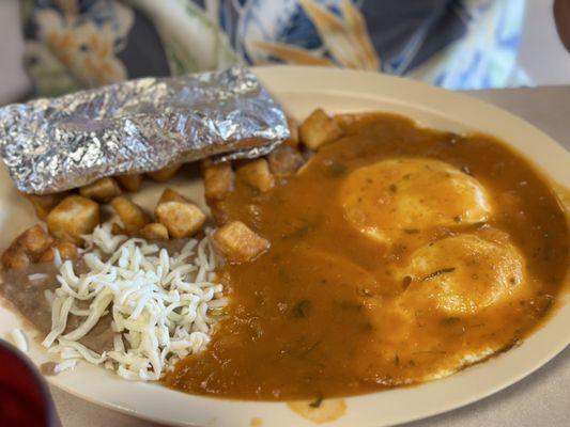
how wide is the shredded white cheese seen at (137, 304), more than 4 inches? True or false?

false

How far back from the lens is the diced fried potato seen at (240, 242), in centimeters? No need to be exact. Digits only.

50

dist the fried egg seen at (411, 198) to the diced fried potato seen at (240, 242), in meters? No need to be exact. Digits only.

0.08

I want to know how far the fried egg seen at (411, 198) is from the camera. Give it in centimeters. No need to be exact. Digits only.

51

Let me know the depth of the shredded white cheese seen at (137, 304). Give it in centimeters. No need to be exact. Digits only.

46

